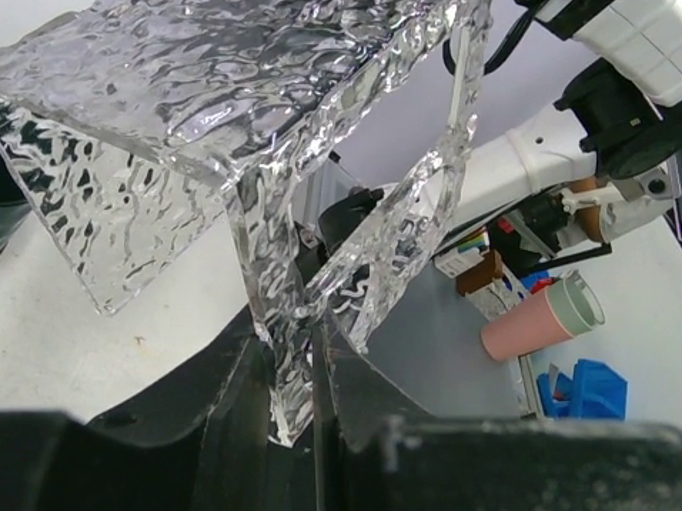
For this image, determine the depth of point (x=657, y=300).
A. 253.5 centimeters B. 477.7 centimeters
A. 253.5 centimeters
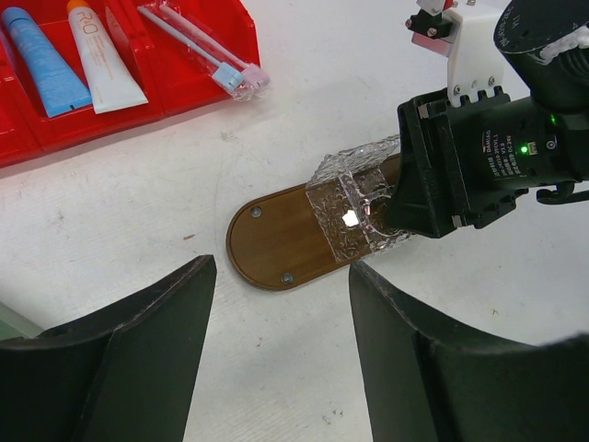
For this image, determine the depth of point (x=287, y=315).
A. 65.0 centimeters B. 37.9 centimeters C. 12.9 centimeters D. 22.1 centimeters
B. 37.9 centimeters
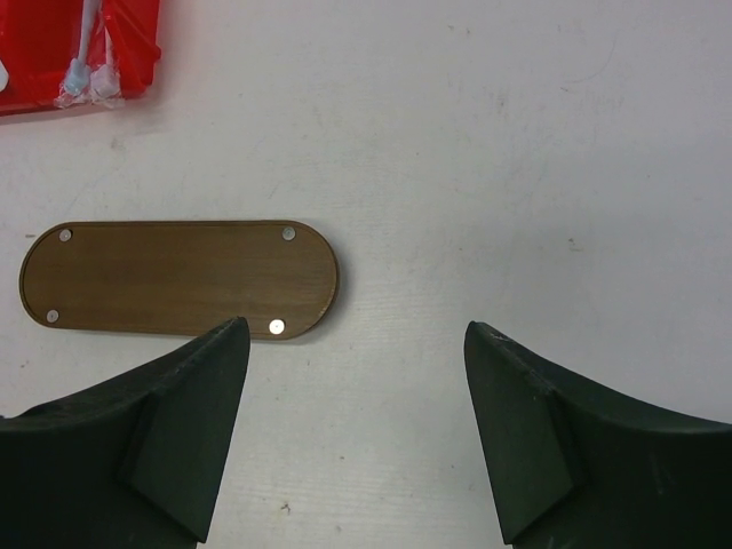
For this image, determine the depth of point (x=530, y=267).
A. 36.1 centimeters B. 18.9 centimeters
A. 36.1 centimeters
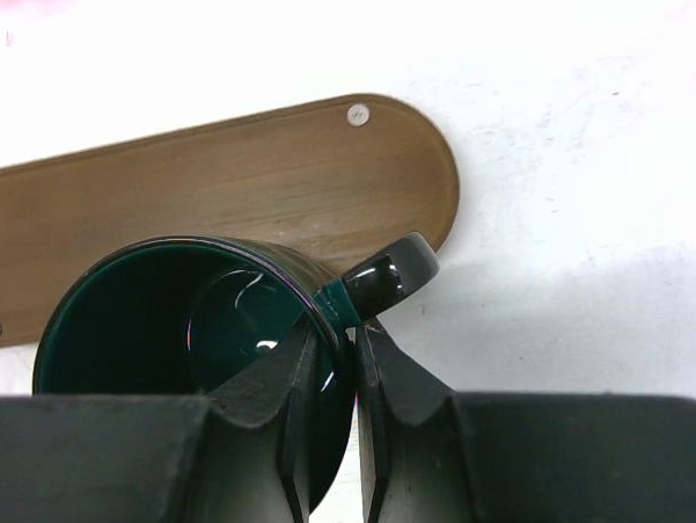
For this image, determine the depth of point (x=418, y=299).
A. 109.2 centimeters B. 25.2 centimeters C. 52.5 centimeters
B. 25.2 centimeters
